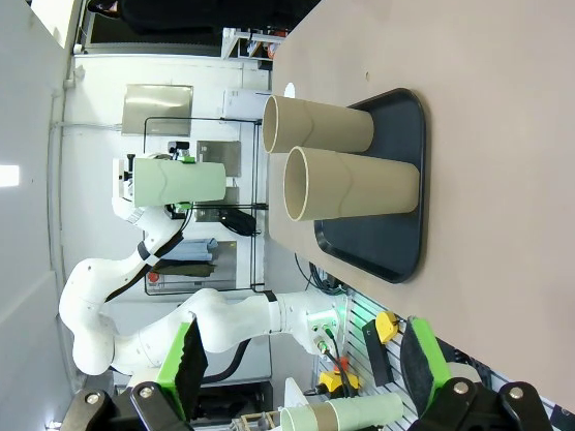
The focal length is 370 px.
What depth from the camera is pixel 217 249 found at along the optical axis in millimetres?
4137

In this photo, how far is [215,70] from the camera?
13.286 ft

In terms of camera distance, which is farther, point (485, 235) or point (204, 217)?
point (204, 217)

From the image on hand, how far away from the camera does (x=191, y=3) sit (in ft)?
6.575

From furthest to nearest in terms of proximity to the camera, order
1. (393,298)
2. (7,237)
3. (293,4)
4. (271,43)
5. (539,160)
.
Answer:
(271,43)
(7,237)
(293,4)
(393,298)
(539,160)

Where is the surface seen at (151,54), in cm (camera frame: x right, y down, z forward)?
(-155.3, -184.1, 384.0)

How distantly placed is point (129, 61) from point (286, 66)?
11.780 feet

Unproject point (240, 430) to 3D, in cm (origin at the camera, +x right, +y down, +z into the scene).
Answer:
(-44.7, 199.0, 308.6)

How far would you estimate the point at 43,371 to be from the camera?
9.939 ft

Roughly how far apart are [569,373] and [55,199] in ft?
14.050

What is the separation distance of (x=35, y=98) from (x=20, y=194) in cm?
93.2

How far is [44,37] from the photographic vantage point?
2.825 m

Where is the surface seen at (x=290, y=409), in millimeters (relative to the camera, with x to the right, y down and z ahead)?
(4, 376, 663)

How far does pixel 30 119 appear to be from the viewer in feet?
9.412

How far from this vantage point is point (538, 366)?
0.270 meters

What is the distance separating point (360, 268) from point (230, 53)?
356.0cm

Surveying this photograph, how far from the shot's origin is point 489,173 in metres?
0.343

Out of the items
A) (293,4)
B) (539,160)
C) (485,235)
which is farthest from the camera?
(293,4)

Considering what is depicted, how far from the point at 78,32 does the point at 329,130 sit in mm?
4401

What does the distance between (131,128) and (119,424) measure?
13.927ft

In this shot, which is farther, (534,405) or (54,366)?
(54,366)

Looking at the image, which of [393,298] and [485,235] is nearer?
[485,235]

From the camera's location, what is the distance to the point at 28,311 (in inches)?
112.46
